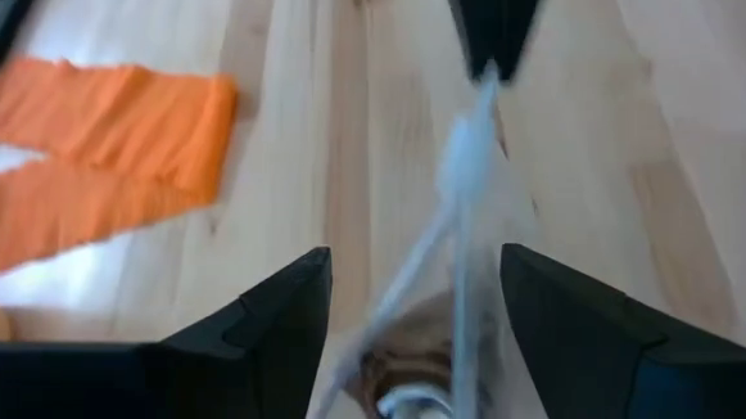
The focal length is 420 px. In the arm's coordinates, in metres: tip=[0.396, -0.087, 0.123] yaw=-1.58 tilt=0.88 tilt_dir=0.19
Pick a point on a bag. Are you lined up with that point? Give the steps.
Bag: pixel (453, 201)
Spot straight below the gripper: (452, 342)
Error right in the image ~ 0.008 m
Error up in the image ~ 0.079 m
Image right, in the arm's axes = (cos(yaw), sin(yaw)) = (cos(-1.58), sin(-1.58)) = (-0.009, -1.000)
Image up, in the arm's axes = (-sin(yaw), cos(yaw)) = (1.000, -0.009)
Move = error right * image right + error up * image up = 0.008 * (-0.009, -1.000) + 0.079 * (1.000, -0.009) = (0.079, -0.009) m
New position = tip + move = (0.396, -0.087) + (0.079, -0.009) = (0.475, -0.096) m
Length of the move = sqrt(0.079**2 + (-0.009)**2) = 0.080 m
Lined up (within 0.02 m)? 0.080 >= 0.02, so no
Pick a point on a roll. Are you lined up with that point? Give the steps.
Roll: pixel (397, 381)
Spot straight below the gripper: (452, 342)
Error right in the image ~ -0.030 m
Error up in the image ~ -0.018 m
Image right, in the arm's axes = (cos(yaw), sin(yaw)) = (cos(-1.58), sin(-1.58)) = (-0.009, -1.000)
Image up, in the arm's axes = (-sin(yaw), cos(yaw)) = (1.000, -0.009)
Move = error right * image right + error up * image up = -0.030 * (-0.009, -1.000) + (-0.018) * (1.000, -0.009) = (-0.018, 0.030) m
New position = tip + move = (0.396, -0.087) + (-0.018, 0.030) = (0.378, -0.057) m
Length of the move = sqrt((-0.018)**2 + 0.030**2) = 0.035 m
Lined up (within 0.02 m)? 0.035 >= 0.02, so no
